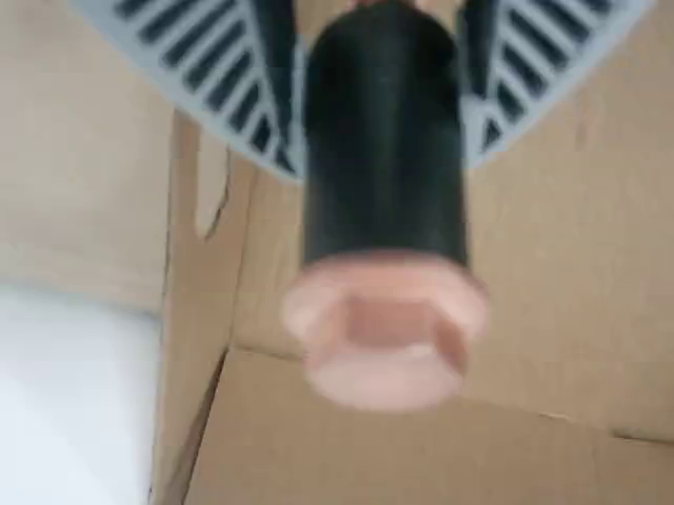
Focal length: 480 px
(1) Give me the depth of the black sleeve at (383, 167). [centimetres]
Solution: About 9.7cm from the camera.
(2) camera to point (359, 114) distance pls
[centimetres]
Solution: Close to 10.3cm.
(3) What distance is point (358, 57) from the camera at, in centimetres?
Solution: The camera is 10.8cm from point (358, 57).
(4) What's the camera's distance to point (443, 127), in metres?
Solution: I'd estimate 0.106m.
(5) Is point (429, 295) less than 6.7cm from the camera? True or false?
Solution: False
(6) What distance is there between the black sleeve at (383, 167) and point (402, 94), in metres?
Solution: approx 0.019m
